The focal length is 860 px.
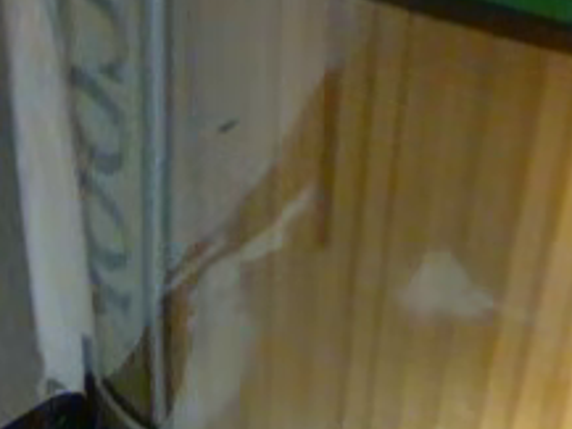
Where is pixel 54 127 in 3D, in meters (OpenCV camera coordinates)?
(-0.019, -0.008, 0.078)

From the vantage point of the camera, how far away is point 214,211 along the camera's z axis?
67mm

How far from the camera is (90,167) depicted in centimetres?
7.5

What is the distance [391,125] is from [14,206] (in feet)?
0.279

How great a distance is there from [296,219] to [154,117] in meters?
0.013

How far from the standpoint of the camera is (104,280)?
81mm

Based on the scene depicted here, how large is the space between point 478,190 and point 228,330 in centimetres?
2.7

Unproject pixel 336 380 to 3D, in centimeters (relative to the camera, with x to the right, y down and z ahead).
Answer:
(0.4, 1.3, 7.0)

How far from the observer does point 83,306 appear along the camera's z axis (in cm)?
8.6

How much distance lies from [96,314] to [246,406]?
1.8cm

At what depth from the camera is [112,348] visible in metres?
0.085

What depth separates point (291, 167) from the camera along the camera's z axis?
6.2cm

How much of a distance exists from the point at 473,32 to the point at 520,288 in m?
0.019

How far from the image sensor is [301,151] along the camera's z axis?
0.060m

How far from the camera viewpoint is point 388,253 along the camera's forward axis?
2.41 inches

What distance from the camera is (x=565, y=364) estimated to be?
6.0 centimetres

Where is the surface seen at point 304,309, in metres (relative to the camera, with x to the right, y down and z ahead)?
(0.002, 0.007, 0.068)
